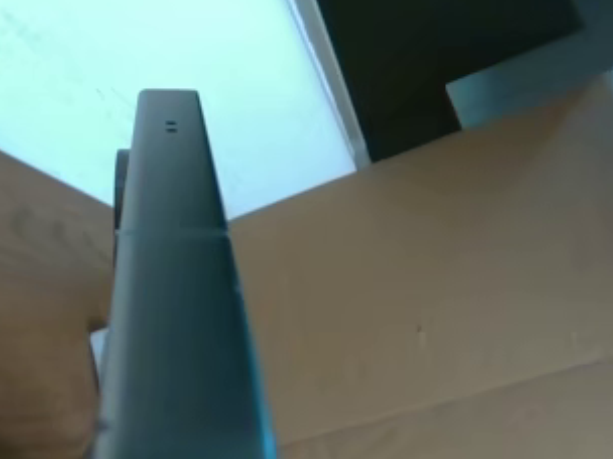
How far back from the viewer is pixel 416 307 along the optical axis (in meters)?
1.12

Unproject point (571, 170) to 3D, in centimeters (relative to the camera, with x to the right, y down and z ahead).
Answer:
(40.2, -9.1, 110.6)

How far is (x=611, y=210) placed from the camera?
1.08 m

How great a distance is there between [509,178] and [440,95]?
7.02 inches

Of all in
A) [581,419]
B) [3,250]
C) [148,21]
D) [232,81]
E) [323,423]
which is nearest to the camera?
[148,21]

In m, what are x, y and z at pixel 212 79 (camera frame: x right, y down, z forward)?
(-0.107, -0.170, 0.739)

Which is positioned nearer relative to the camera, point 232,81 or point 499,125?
point 232,81

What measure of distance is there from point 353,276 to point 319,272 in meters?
0.06

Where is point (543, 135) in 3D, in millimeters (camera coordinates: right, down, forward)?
(368, -148, 1129)

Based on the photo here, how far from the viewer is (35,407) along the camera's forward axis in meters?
0.60

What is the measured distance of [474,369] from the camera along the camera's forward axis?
107.6 centimetres

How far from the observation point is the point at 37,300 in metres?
0.68

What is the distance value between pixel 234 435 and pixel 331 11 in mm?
832

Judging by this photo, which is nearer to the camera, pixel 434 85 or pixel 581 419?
pixel 581 419

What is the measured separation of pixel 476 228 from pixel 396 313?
18.7cm

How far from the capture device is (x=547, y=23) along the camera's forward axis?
1105 mm

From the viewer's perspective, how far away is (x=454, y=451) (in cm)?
105.7

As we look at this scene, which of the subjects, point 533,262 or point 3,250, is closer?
point 3,250

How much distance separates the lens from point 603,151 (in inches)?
43.33

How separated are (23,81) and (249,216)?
657 mm

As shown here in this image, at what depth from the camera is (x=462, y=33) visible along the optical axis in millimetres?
1018

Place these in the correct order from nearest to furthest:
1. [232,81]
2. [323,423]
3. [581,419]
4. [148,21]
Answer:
1. [148,21]
2. [232,81]
3. [581,419]
4. [323,423]

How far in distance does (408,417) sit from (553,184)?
43.2 centimetres
